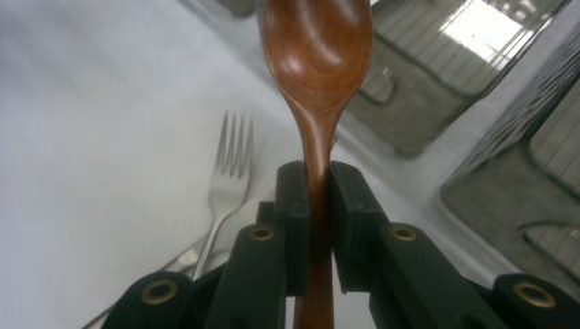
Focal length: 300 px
### camera to point (121, 261) longer than camera to point (541, 40)?
No

### What's the range from the camera to point (400, 91)?
I'd say 6.1 inches.

### How far does point (411, 73) lie from the point of view of this shot?
Point (411, 73) sits about 5.5 inches away.

### What's the camera's distance to point (382, 106)?
Close to 6.9 inches.

### Next: point (458, 225) or point (352, 210), which is closer to the camera?
Point (352, 210), it seems.

### Using depth, how far is point (382, 106) from point (411, 73)?
Just about 1.5 inches.

